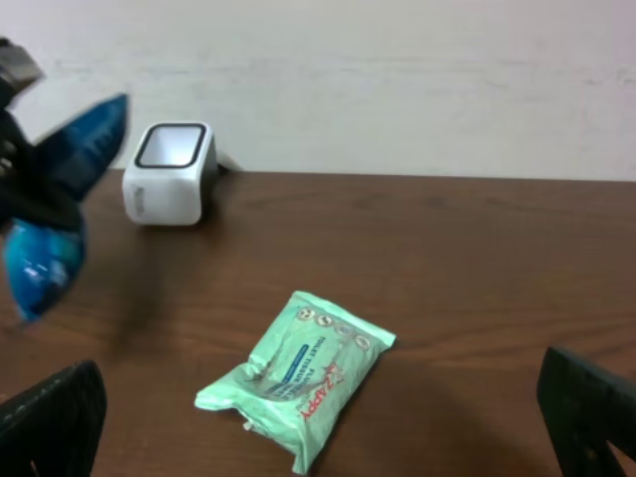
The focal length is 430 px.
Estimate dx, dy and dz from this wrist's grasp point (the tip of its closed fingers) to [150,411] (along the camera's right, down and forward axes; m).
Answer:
(-0.110, 0.080, 0.188)

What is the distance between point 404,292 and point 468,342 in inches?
2.88

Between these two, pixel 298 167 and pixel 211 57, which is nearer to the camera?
pixel 211 57

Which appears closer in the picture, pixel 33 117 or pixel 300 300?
pixel 300 300

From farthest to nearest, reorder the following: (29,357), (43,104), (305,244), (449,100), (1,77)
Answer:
1. (43,104)
2. (449,100)
3. (305,244)
4. (29,357)
5. (1,77)

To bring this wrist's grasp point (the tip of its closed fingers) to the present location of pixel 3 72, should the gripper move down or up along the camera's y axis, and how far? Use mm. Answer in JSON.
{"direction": "up", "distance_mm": 127}

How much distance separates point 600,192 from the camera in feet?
1.809

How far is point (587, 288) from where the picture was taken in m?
0.389

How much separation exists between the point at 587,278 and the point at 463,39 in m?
0.307

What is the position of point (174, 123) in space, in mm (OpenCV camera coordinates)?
(-178, -142, 528)

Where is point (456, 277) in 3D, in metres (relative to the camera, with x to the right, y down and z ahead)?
(0.130, 0.037, 0.405)

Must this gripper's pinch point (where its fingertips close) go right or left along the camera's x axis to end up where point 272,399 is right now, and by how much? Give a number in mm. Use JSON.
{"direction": "left", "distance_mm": 25}

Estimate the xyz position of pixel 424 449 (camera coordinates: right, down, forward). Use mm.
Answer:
(64, 127, 259)

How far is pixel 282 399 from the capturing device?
0.247 metres

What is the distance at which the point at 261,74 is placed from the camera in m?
0.555

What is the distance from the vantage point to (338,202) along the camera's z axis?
0.539 m

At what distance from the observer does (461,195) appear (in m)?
0.549

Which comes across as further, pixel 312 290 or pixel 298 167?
pixel 298 167

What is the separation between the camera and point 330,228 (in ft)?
1.591

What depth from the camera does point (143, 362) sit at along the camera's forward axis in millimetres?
318

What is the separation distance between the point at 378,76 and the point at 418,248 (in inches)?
9.33

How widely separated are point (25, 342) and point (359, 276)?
0.285 m

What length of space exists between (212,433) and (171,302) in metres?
0.141

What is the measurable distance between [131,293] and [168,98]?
0.311 meters

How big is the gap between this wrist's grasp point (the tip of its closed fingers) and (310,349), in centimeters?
19.4

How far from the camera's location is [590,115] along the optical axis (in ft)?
1.775

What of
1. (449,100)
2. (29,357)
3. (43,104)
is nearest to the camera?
(29,357)
